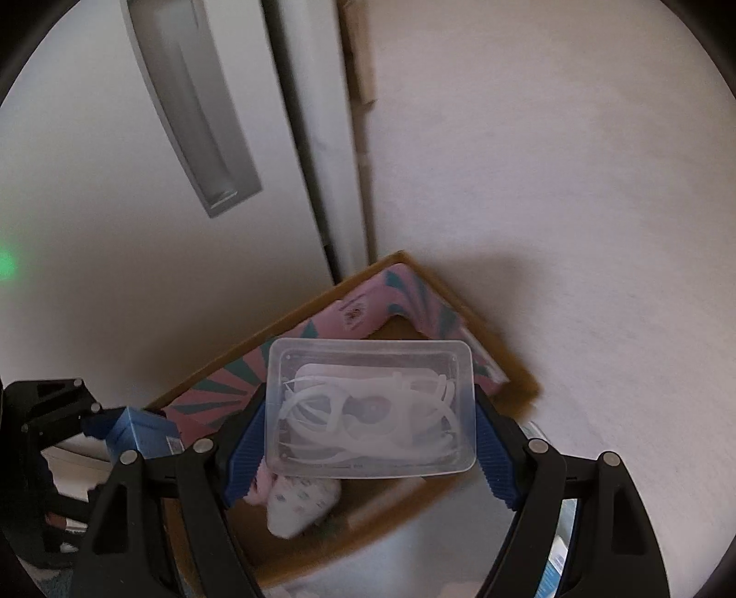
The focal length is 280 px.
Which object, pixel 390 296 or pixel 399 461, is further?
pixel 390 296

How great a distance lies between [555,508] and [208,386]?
260 millimetres

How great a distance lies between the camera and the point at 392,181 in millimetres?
224

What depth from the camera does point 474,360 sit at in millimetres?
204

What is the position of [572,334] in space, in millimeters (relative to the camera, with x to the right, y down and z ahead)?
(122, 15, 134)

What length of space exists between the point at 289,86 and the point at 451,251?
20.0 centimetres

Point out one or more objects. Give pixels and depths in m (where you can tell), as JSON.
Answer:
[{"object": "white cabinet door", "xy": [193, 111], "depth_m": 0.151}, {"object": "blue carton", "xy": [138, 437]}, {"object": "clear plastic case", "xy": [370, 407]}, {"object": "pale pouch", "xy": [301, 504], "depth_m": 0.178}]

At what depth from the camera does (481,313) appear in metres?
0.208

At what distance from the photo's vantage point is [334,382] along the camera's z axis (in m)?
0.097

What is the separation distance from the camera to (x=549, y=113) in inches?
3.28

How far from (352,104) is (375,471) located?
25.9cm

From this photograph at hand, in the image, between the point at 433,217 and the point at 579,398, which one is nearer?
the point at 579,398

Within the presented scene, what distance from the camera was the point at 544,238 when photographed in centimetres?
12.7

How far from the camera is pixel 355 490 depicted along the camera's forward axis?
20.4 centimetres

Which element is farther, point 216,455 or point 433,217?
point 433,217

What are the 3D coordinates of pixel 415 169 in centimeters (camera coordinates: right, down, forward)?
(3.8, -10.4, 19.3)

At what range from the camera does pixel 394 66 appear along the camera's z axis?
13.8 cm

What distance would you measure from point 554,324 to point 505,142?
110 mm
